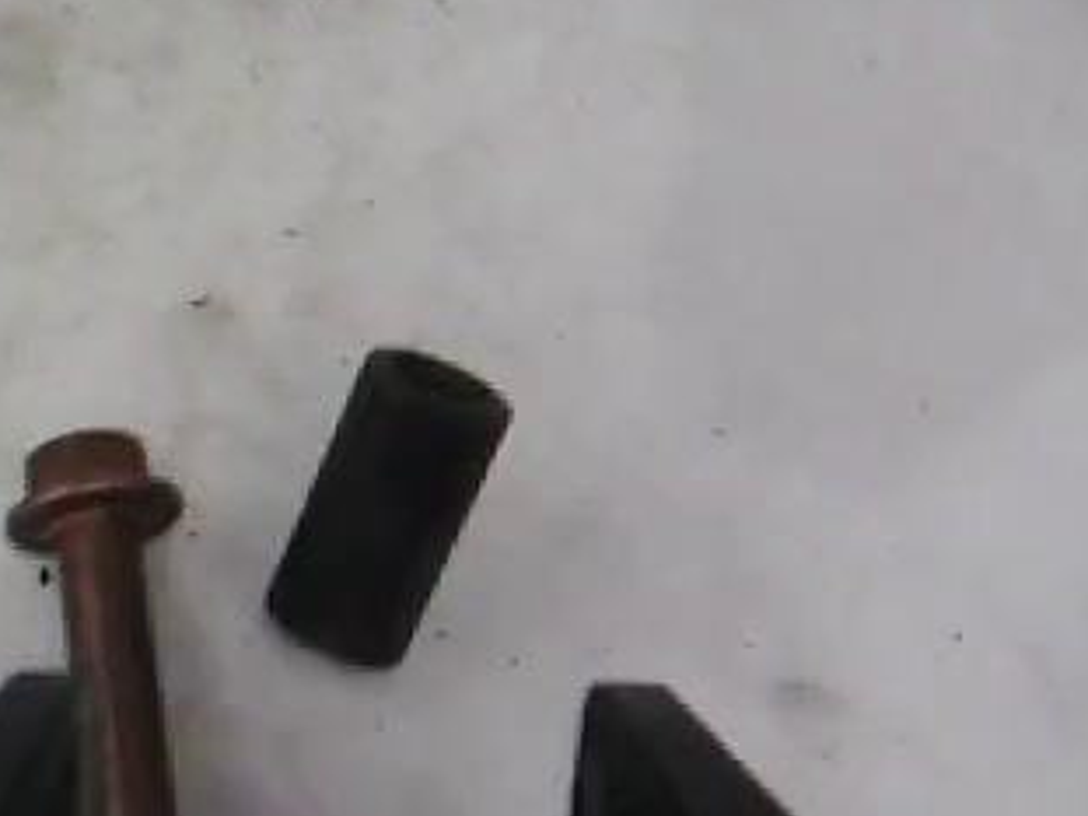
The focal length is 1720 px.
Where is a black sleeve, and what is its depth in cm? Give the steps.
Position in the image: (390, 506)
Edge pixels: (321, 652), (450, 361)
Size in the image = √((450 - 321)² + (652 - 361)²) = 318 px
Real size ≈ 3.8 cm
Depth = focal length · real size / size in the image = 1720 · 3.8 / 318 = 20.6 cm
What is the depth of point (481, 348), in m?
0.226
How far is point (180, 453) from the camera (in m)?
0.214
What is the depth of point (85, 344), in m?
0.221
